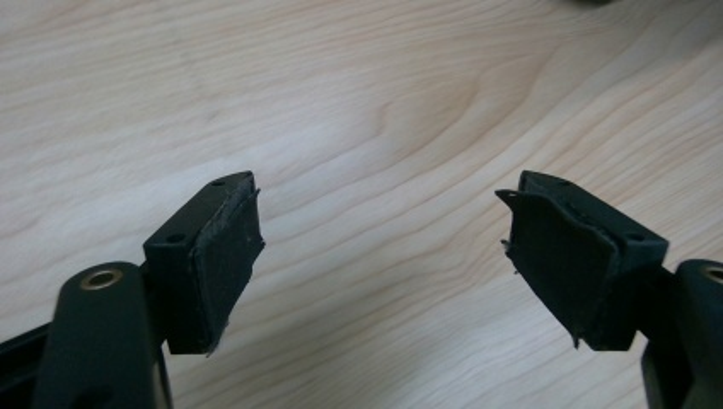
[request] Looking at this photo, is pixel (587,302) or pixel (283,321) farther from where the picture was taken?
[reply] Pixel (283,321)
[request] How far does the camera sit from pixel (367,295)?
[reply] About 5.2 inches
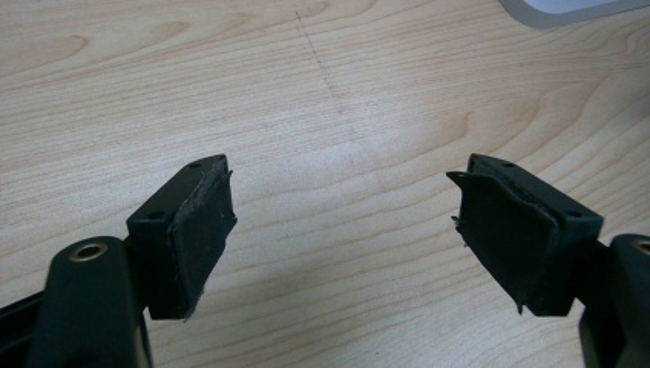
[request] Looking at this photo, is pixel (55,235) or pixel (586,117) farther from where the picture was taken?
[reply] Pixel (586,117)
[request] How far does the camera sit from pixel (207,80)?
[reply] About 6.7 inches
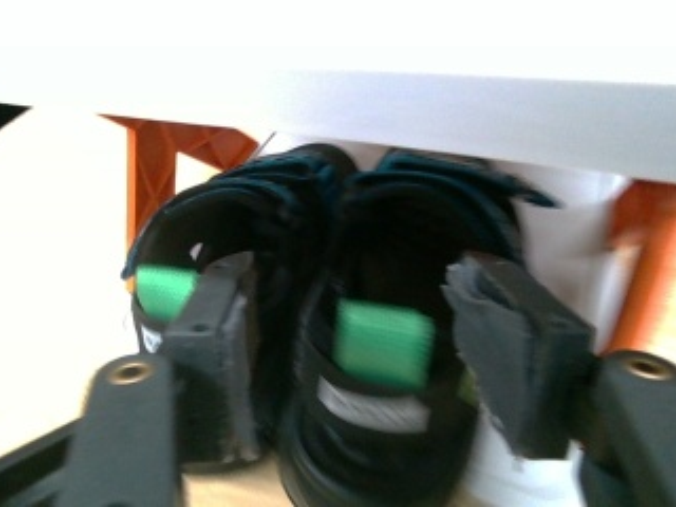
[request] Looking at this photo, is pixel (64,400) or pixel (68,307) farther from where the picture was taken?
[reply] Pixel (68,307)
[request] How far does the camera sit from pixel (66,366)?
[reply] About 9.5 inches
